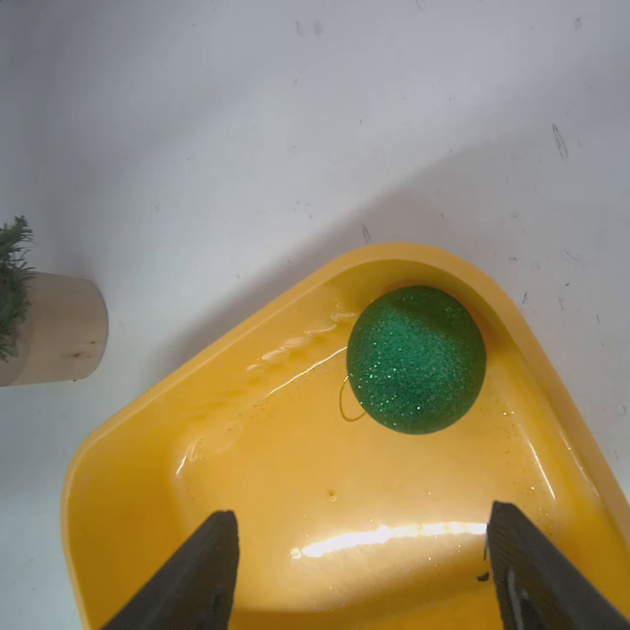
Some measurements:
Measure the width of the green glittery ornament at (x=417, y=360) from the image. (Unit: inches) 2.1 in.
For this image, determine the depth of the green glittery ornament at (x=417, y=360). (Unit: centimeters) 13.4 cm.
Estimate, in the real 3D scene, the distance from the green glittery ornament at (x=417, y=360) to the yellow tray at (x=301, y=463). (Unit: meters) 0.104 m.
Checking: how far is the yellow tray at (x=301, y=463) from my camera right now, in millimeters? 202 mm.
